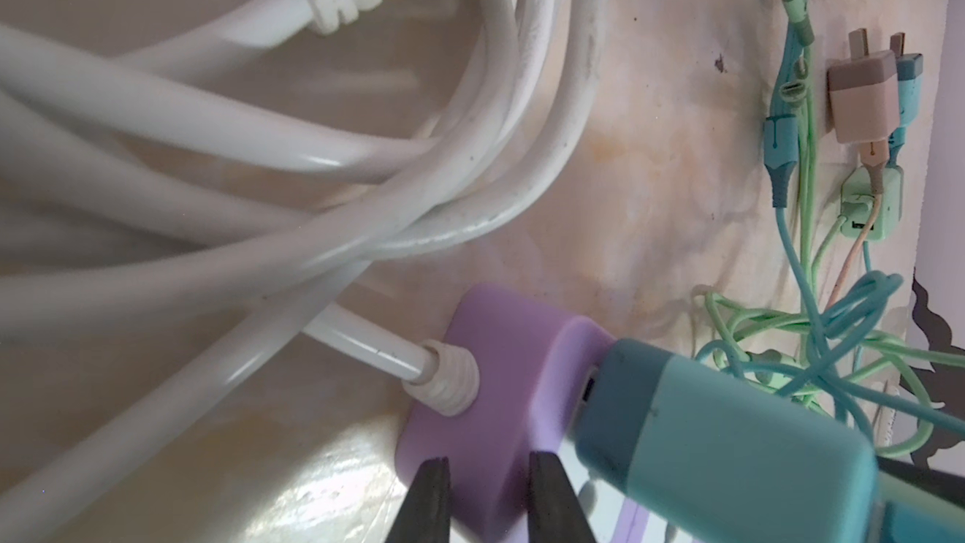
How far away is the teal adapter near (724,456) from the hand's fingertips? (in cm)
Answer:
4.5 cm
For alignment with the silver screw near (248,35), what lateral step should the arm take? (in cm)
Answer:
no silver screw in view
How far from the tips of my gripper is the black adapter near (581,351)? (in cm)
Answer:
not found
